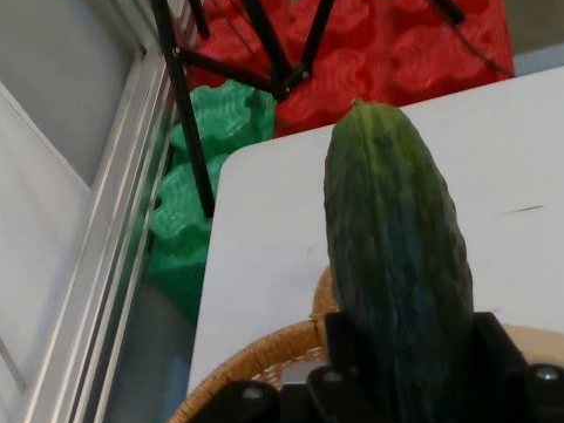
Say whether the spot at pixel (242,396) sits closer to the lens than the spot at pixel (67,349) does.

yep

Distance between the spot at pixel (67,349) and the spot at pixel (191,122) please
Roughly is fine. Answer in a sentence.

The distance is about 265 mm.

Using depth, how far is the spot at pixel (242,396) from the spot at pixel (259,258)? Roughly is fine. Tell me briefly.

Estimated: 525 mm.

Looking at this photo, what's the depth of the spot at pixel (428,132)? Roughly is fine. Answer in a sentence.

I'd estimate 678 mm.

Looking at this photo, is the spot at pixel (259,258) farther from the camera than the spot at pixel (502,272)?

yep

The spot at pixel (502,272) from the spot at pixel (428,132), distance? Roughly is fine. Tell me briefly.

About 183 mm apart.

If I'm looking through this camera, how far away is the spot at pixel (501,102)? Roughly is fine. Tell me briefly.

Close to 666 mm.

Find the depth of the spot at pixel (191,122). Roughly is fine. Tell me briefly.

748 mm from the camera.

